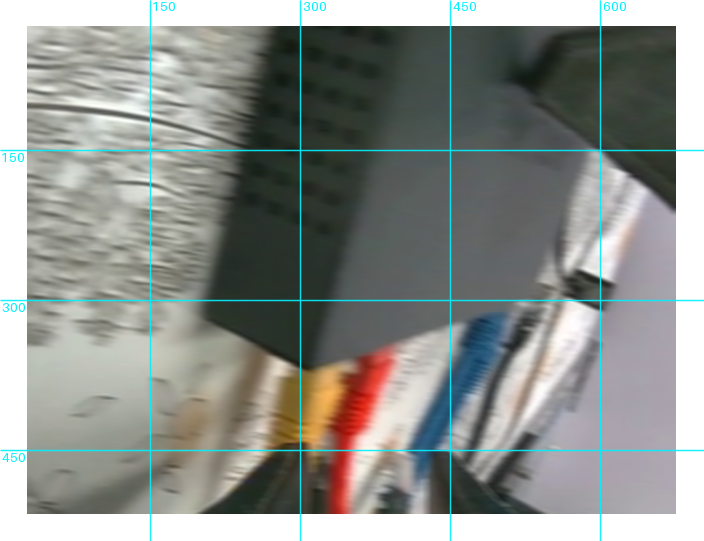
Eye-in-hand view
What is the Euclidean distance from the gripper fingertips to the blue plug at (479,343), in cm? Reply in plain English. That's about 15.2 cm.
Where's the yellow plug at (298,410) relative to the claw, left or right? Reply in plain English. Confirmed: left.
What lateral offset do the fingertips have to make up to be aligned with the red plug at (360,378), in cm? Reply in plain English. I'd say 0.2 cm to the left.
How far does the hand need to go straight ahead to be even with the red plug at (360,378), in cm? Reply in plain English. The red plug at (360,378) is 3.0 cm ahead.
